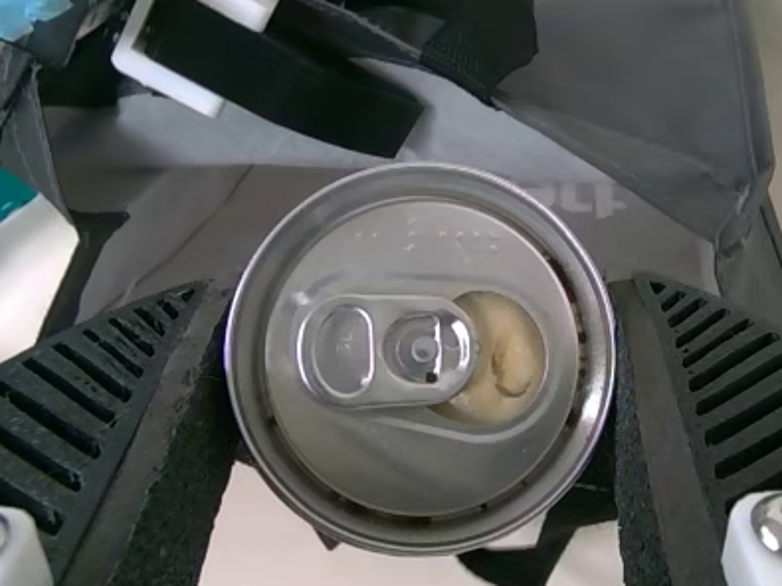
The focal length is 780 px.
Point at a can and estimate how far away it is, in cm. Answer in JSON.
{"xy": [420, 345], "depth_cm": 10.5}
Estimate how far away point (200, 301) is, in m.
0.110
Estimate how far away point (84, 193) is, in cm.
25.6
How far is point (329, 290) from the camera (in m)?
0.109
